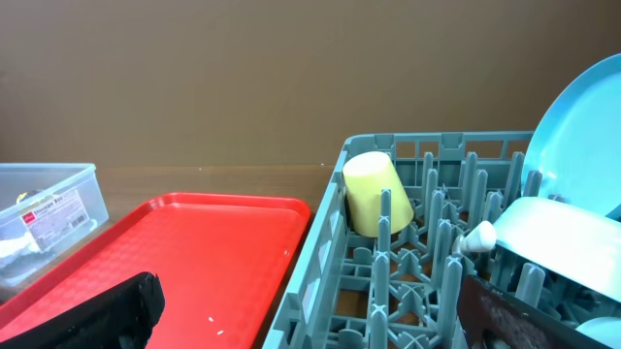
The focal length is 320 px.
(1) Out of the yellow cup and the light blue plate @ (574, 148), which is closer to the end effector?
Solution: yellow cup
